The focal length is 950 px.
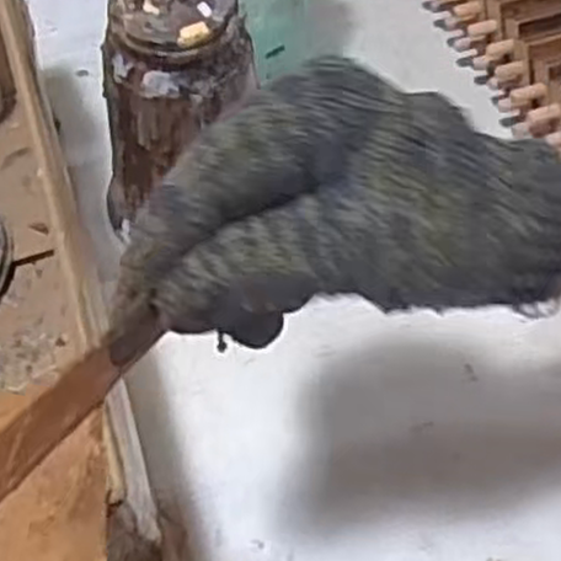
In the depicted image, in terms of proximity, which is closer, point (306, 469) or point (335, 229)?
point (335, 229)

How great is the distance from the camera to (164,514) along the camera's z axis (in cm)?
44.3

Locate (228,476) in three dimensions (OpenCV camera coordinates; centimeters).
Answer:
(-2.4, 9.0, 45.4)

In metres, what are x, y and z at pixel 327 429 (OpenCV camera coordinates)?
(0.023, 0.070, 0.464)

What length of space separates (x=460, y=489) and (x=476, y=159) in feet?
0.76

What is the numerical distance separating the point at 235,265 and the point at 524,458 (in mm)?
256

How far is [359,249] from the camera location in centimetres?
24.4

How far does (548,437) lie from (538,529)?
0.04 meters

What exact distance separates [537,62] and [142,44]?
244 millimetres

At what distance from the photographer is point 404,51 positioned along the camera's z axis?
59.0 cm

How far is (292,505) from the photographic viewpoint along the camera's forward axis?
1.466 ft

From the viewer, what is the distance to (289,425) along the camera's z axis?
46.5 centimetres

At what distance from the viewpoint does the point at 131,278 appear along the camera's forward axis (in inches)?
9.88

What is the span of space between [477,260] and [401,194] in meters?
0.03

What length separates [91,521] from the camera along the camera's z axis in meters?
0.24

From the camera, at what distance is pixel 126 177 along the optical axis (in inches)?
18.77

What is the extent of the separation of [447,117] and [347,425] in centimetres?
23.5

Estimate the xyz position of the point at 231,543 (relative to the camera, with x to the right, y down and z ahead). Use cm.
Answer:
(-2.2, 11.6, 43.9)

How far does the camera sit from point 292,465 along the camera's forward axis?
0.46m
